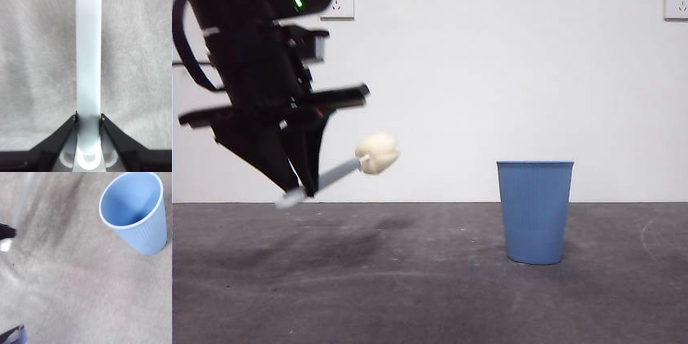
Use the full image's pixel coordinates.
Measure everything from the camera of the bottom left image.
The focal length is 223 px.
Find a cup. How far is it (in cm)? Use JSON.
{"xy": [135, 211], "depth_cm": 35.4}
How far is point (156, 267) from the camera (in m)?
0.356
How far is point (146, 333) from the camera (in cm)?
33.4
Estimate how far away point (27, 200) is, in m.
0.533
